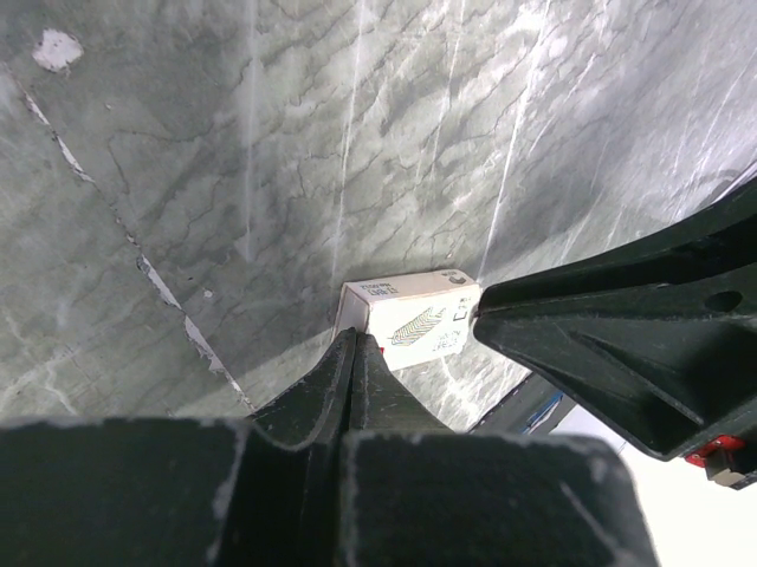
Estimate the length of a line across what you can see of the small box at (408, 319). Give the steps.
True size ≈ 3.3 cm
Endpoints: (402, 275), (414, 364)
Apparent size = √((414 − 402)² + (364 − 275)²) = 90 px
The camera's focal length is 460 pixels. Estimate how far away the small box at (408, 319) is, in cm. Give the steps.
Depth = focal length × true size / apparent size = 460 × 3.3 / 90 = 16.9 cm
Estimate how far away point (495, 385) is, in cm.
27.9
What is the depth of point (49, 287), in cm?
9.6
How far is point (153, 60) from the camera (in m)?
0.09
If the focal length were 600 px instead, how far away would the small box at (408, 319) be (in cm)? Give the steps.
Depth = focal length × true size / apparent size = 600 × 3.3 / 90 = 22.0 cm
